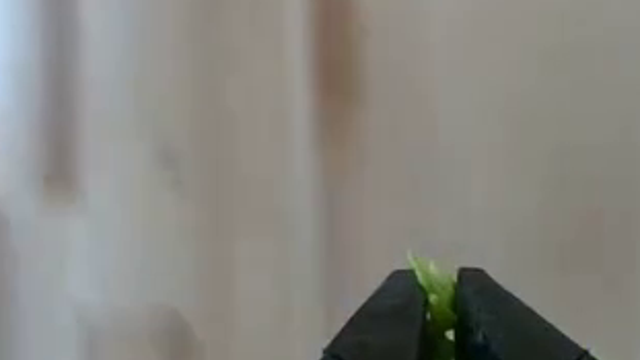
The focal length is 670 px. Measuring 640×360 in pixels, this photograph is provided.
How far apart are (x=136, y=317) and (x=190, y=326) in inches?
0.82

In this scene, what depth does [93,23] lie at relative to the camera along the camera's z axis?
0.788ft

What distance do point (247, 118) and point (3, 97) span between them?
102 millimetres

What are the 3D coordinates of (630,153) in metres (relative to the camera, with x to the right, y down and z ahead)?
(0.083, -0.007, 0.171)

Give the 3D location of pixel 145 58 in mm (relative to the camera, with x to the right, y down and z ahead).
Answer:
(-58, -41, 232)

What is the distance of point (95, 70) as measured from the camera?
9.43 inches

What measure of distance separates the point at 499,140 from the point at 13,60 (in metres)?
0.179

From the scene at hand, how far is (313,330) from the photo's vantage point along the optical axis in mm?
206

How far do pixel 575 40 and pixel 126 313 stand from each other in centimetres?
16.9

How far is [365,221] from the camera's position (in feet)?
0.656

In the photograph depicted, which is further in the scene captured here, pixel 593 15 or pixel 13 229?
pixel 13 229

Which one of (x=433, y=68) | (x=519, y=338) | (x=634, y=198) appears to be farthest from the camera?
(x=433, y=68)

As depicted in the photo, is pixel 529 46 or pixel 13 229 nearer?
pixel 529 46

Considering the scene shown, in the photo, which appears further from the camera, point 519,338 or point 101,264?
point 101,264

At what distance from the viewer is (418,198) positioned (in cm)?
19.4

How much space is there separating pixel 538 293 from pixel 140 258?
0.131 metres

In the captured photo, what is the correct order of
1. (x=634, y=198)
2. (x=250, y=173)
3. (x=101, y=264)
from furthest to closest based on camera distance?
(x=101, y=264) → (x=250, y=173) → (x=634, y=198)

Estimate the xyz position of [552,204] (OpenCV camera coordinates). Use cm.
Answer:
(6.4, 0.7, 17.9)

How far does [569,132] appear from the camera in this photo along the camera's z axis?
0.178 metres

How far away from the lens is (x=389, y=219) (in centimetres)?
19.7

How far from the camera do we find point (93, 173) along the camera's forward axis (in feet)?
0.783

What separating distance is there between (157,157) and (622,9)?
15.1cm

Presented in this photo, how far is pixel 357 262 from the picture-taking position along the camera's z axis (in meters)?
0.201
